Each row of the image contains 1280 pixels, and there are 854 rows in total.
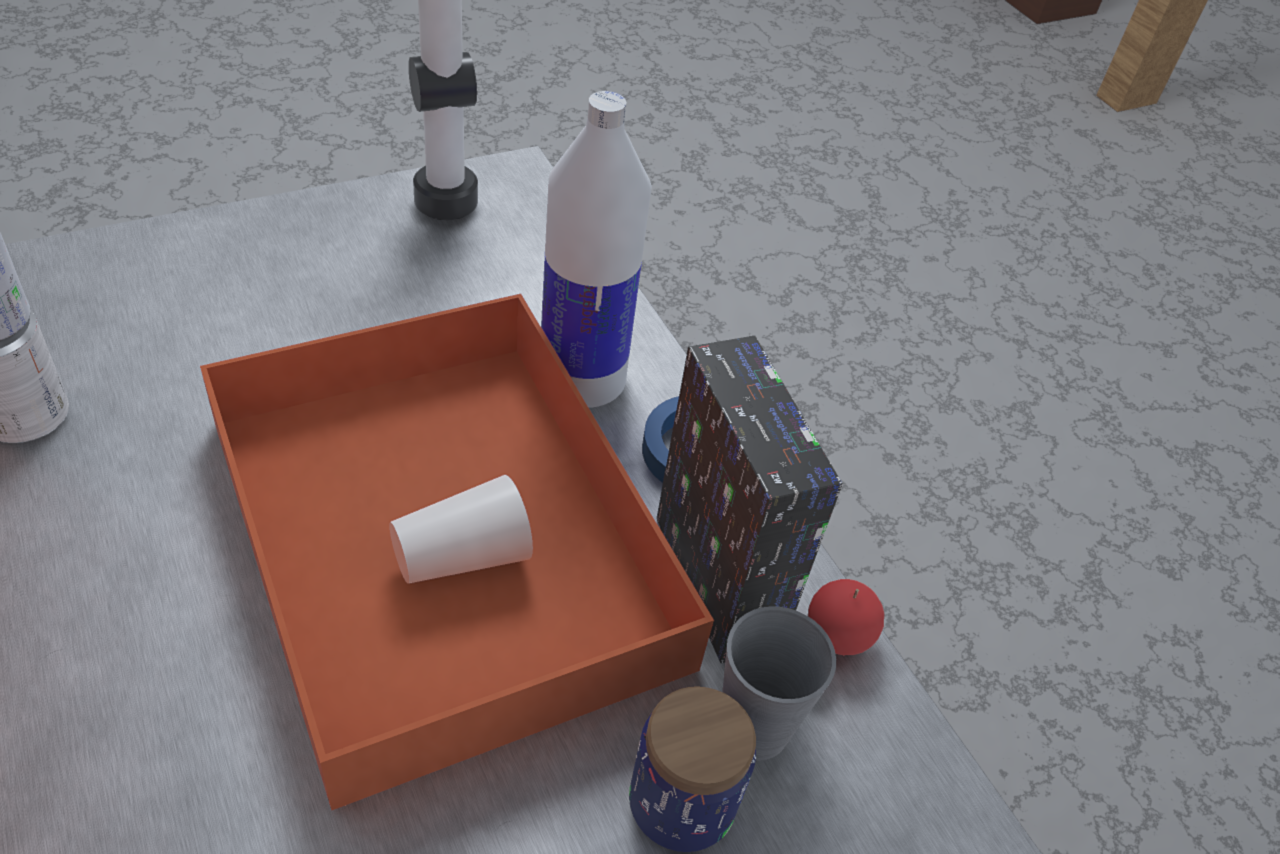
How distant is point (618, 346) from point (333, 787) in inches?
18.36

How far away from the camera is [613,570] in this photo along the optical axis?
37.84 inches

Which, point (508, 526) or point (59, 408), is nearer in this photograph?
point (508, 526)

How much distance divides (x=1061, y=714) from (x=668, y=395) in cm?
97.2

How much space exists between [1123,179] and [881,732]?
227.6cm

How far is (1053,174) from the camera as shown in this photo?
2728 mm

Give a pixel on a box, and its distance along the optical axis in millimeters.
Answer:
(743, 485), 795 millimeters

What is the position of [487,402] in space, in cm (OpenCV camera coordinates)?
(-14.7, -2.4, 107.9)

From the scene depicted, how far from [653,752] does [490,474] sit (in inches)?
14.11

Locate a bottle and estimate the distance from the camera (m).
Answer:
(595, 251), 0.950 m

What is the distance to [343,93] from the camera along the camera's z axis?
8.692 feet

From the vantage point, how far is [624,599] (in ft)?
3.09

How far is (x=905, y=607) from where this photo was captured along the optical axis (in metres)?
1.81

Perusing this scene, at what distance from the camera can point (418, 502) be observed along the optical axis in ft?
3.25

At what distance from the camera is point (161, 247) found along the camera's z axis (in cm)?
118.7

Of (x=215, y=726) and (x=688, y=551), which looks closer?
(x=215, y=726)

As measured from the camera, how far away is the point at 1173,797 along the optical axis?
1.63 m

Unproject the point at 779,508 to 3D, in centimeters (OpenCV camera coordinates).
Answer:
(9.6, 5.6, 76.8)

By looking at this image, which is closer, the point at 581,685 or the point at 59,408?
the point at 581,685
